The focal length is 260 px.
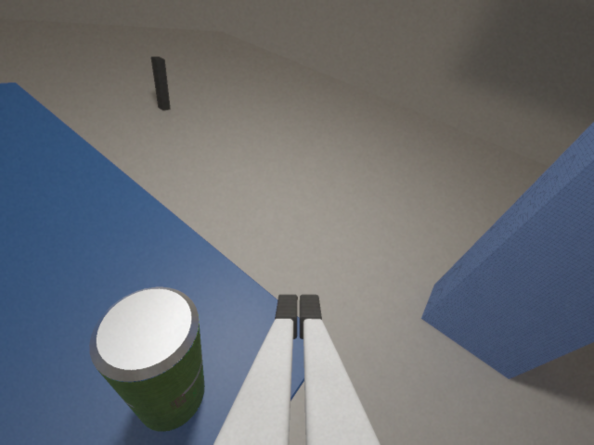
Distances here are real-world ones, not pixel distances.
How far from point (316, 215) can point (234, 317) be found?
1.287 meters

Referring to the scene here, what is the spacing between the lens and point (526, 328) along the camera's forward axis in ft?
3.001

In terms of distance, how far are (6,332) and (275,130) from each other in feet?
7.443

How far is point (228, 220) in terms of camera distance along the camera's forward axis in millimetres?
1378

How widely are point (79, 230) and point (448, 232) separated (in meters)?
1.884

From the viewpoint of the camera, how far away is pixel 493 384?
1.022 m

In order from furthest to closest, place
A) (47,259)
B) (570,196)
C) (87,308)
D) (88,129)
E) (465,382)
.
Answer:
(88,129) > (465,382) > (570,196) > (47,259) > (87,308)

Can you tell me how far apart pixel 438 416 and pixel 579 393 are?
2.278 ft

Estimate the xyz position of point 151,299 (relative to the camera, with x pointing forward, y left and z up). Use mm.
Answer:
(153, 85, -45)

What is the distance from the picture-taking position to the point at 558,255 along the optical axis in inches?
30.14

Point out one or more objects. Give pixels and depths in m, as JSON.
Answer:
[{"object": "can", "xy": [152, 355], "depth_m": 0.133}]

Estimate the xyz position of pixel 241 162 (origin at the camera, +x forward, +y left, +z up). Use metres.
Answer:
(1.813, 0.384, 0.416)

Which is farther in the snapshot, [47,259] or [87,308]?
[47,259]

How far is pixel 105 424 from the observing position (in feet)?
0.684

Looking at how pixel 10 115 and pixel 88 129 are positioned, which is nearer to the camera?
pixel 10 115

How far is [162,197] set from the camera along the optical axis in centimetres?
140.3

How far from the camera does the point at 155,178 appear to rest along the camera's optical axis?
1.501 metres

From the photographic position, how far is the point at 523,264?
83.0cm
